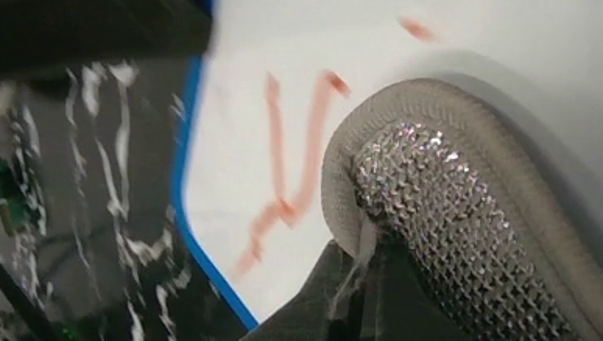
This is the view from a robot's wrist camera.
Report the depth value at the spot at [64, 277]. 0.382 m
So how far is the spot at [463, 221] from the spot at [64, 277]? 0.307 m
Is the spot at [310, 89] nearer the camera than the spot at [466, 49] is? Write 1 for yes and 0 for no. 0
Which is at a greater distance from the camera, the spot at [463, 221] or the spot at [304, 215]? The spot at [304, 215]
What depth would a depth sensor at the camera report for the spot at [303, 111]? 0.167 m
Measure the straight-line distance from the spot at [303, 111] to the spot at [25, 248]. 0.310 m
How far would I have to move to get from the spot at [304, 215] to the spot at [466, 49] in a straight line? 0.071 m
